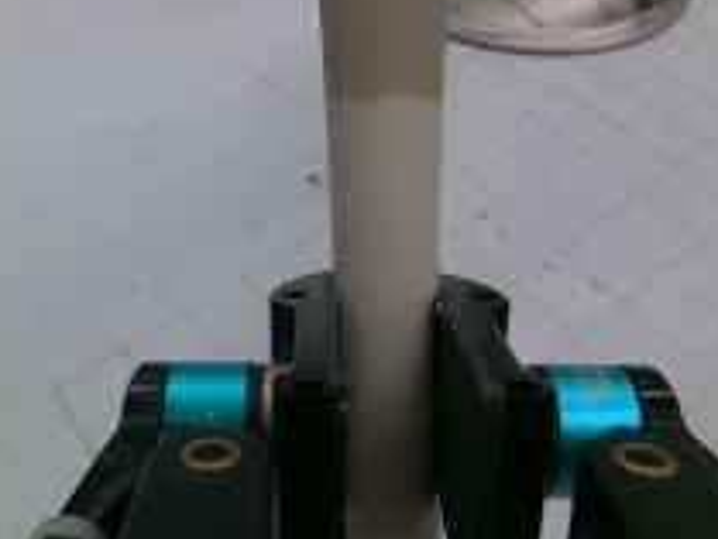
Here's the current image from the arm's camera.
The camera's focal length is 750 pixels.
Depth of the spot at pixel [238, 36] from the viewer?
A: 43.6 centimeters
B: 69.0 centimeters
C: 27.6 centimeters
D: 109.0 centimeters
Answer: C
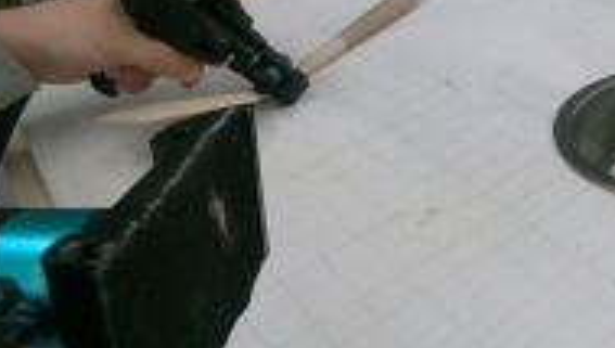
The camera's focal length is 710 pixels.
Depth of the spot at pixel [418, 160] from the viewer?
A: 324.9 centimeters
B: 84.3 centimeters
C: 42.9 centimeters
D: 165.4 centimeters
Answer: C
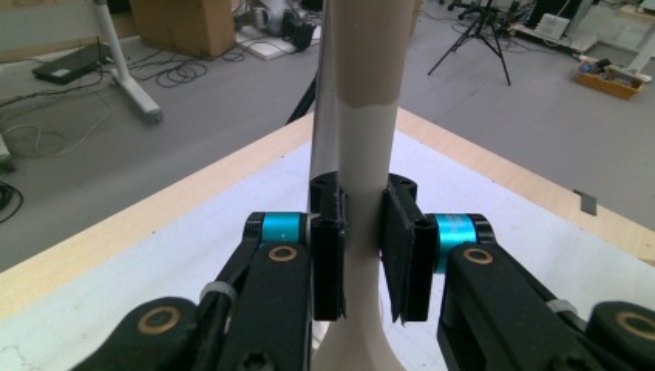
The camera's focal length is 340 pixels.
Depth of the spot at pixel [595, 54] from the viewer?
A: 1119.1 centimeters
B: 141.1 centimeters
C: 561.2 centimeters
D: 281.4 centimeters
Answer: D
